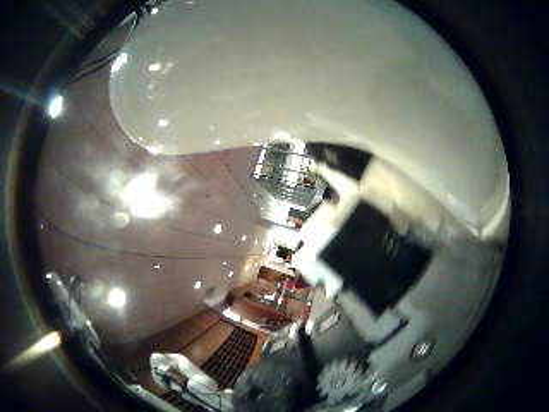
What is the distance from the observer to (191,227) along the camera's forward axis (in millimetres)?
2367

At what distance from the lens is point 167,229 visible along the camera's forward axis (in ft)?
6.003

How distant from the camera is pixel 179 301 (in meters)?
2.189

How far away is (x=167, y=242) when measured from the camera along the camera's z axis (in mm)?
1856

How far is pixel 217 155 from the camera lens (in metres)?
2.596

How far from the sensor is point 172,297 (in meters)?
1.992

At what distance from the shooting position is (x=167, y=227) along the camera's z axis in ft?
5.985

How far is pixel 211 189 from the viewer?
2672mm
